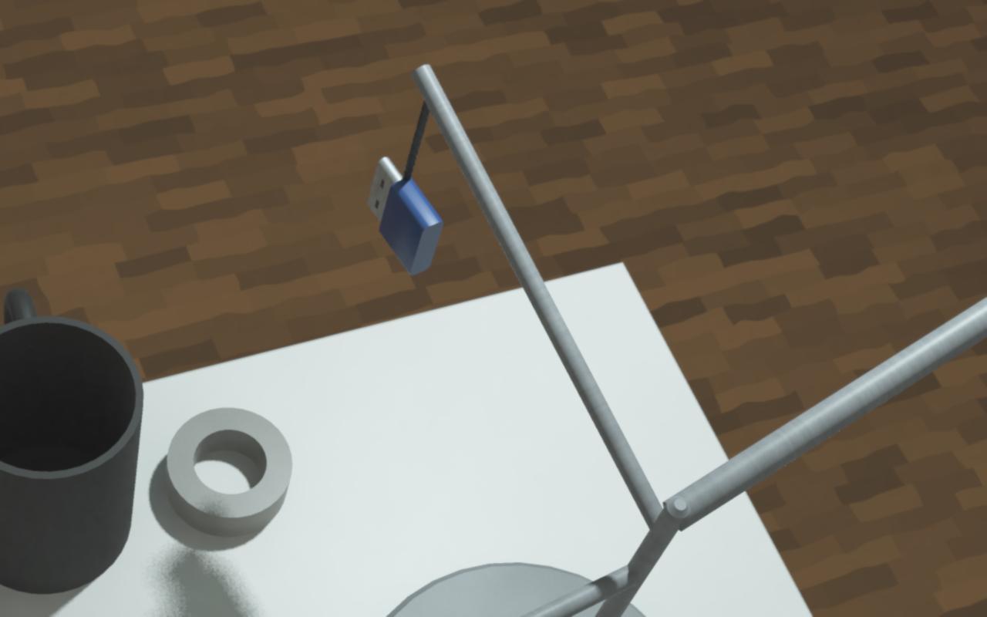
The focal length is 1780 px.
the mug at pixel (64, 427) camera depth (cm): 76.9
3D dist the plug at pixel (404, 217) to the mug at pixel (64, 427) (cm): 20.9
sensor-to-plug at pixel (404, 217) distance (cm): 65.4
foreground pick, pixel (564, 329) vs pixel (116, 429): pixel (564, 329)
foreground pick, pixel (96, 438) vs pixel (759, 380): pixel (96, 438)
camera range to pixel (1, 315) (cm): 180.2
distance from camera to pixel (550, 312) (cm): 60.0
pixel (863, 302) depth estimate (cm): 205.0
